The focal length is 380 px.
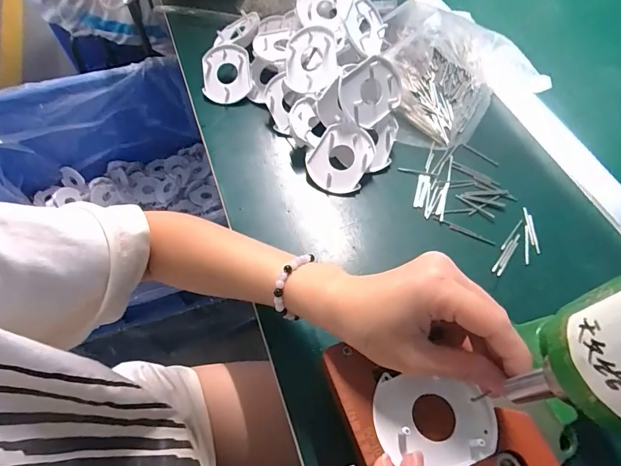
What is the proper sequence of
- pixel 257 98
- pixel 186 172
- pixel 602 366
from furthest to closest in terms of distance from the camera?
pixel 186 172 → pixel 257 98 → pixel 602 366

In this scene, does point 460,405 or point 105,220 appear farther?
point 105,220

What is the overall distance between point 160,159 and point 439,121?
2.262 ft

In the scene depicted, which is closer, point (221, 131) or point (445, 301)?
point (445, 301)

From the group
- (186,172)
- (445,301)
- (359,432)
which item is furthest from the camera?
(186,172)

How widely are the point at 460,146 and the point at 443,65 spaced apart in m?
0.137

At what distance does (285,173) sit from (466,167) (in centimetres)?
19.4

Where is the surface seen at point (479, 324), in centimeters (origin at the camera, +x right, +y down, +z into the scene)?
(8.3, 4.5, 18.9)

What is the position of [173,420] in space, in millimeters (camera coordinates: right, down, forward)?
(-138, 188, 370)

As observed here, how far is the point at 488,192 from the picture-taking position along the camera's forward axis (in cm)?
38.9

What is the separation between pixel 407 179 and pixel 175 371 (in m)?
0.356

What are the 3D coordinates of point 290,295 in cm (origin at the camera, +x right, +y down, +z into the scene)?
(-1.3, 4.0, 24.4)

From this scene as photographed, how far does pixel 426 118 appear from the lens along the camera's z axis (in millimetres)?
444

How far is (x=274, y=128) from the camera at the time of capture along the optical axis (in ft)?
1.410

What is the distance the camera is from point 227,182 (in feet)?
1.316

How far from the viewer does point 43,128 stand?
2.434 ft

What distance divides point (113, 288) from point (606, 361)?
28.8cm

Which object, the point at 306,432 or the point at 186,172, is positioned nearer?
the point at 306,432

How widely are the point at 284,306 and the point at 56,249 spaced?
0.500 ft

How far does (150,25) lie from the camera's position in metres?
0.968

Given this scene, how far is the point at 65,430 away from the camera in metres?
0.265

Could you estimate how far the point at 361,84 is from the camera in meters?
0.386

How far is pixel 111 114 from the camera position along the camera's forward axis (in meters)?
0.760
